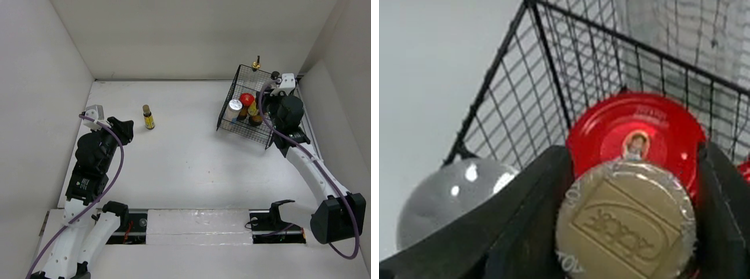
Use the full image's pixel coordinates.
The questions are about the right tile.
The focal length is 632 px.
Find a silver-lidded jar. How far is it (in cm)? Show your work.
Location: (453, 200)
Edges: (397, 224), (499, 163)
Span in the image = sqrt((499 - 397)**2 + (224 - 163)**2) = 119 px
Actual span ~ 4.5 cm
Depth = focal length * actual span / span in the image = 632 * 4.5 / 119 = 23.9 cm
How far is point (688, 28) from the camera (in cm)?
27.8
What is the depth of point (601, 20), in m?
0.565
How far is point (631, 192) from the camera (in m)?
0.120
